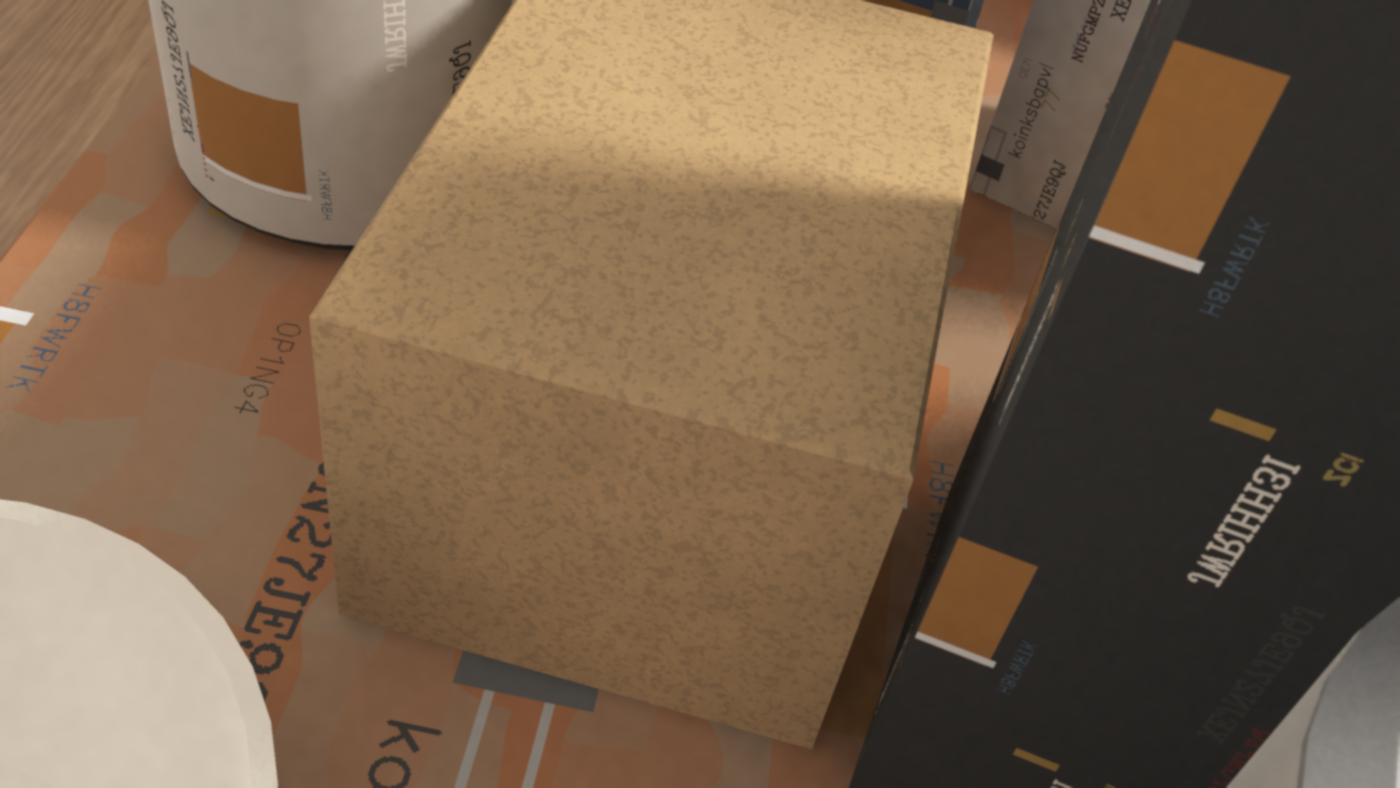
Tell me the distance from the viewpoint to the box @ (653, 345).
1: 18 centimeters
2: 75 centimeters
3: 37 centimeters
4: 9 centimeters

1

Going by depth from the camera, is point (1018, 610) the nearer one relative to point (1014, 164)?
1: No
2: Yes

2

Point (441, 271) — depth?
1: 18 centimeters
2: 35 centimeters

1

